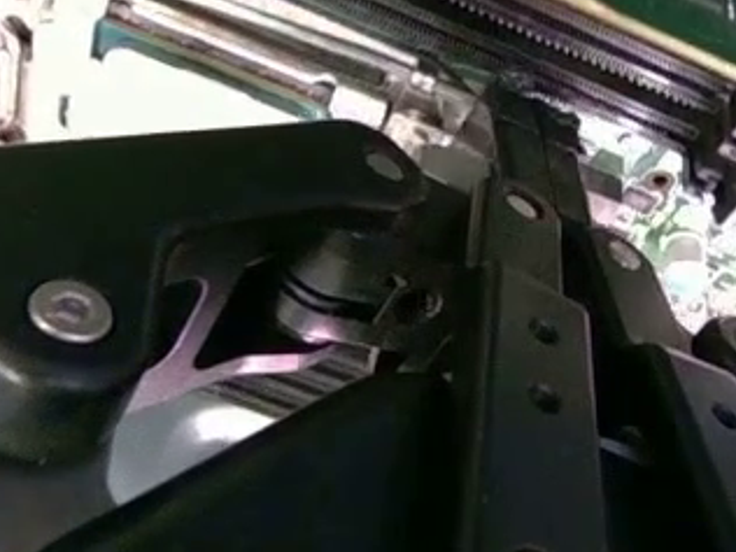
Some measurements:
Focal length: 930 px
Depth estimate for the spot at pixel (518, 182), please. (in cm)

13

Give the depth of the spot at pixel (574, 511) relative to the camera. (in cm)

7

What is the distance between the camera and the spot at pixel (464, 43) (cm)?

15

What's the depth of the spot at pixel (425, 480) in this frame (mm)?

78

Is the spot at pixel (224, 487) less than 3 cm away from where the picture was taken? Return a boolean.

false

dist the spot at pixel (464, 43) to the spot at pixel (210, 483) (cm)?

10

